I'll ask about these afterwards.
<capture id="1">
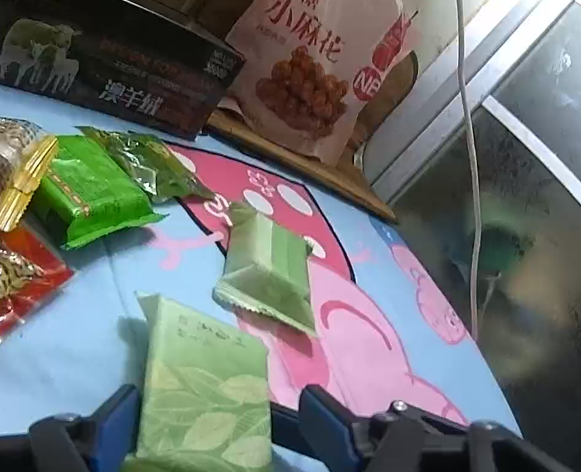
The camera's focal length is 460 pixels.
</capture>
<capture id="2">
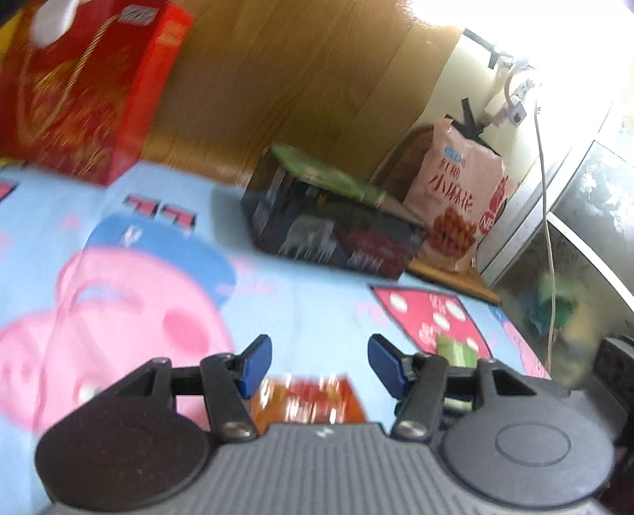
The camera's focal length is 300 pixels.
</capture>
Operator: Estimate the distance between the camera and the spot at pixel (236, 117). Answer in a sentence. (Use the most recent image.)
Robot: The depth is 342 mm.
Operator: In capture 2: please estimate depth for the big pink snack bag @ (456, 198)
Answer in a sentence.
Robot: I'd say 437 mm.
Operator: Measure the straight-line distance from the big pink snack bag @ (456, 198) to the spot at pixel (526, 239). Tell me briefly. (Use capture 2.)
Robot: ~347 mm
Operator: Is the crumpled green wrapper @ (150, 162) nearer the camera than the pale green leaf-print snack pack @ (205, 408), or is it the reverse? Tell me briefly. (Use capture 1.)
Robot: the pale green leaf-print snack pack
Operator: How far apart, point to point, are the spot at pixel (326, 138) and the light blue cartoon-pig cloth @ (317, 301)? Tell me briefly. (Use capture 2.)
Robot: Somewhere around 263 mm.
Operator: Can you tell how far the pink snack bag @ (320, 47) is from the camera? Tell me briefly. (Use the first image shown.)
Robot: Roughly 460 mm from the viewpoint.
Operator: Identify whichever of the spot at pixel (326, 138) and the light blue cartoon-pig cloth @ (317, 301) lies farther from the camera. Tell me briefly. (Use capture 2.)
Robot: Farther: the spot at pixel (326, 138)
